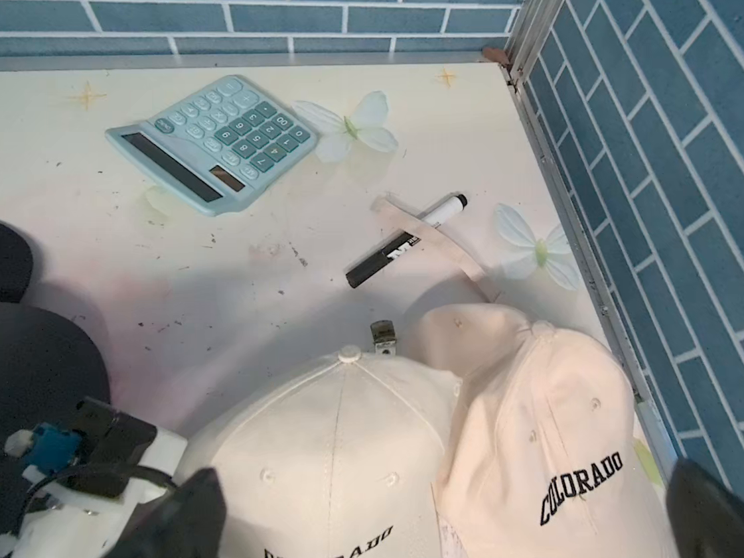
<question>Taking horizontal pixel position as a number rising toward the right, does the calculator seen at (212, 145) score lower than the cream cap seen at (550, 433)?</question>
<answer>yes</answer>
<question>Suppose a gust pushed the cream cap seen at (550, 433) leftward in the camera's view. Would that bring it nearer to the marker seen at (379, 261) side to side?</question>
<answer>yes</answer>
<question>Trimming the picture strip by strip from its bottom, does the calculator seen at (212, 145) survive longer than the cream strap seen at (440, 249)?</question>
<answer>yes</answer>
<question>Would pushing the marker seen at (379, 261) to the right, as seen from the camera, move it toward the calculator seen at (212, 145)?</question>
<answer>no</answer>
